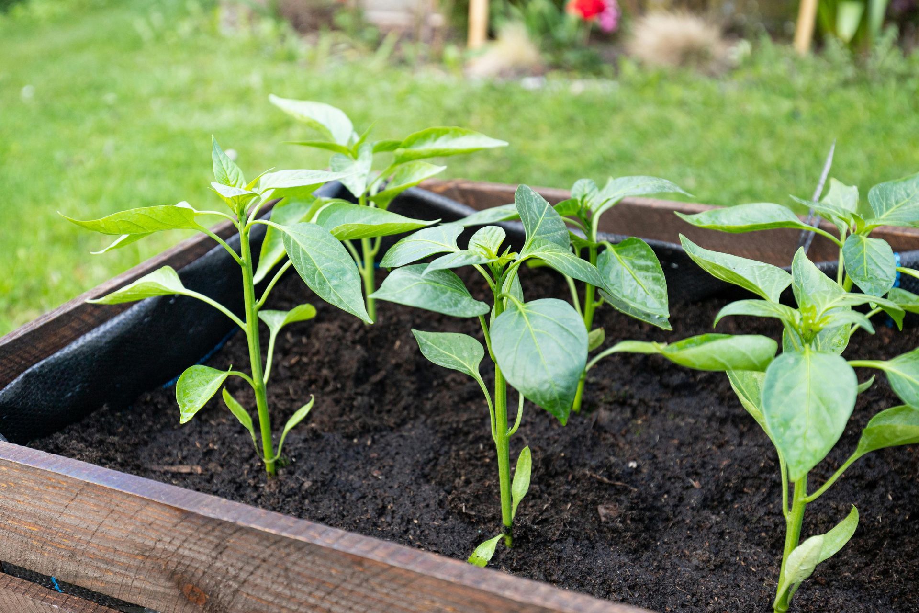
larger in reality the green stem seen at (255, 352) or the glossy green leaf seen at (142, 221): the green stem
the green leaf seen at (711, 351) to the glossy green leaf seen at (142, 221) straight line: 381 millimetres
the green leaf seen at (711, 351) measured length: 93 millimetres
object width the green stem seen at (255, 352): 8 millimetres
